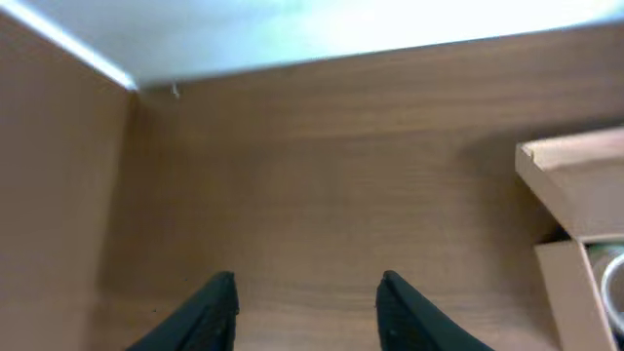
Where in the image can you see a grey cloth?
not visible

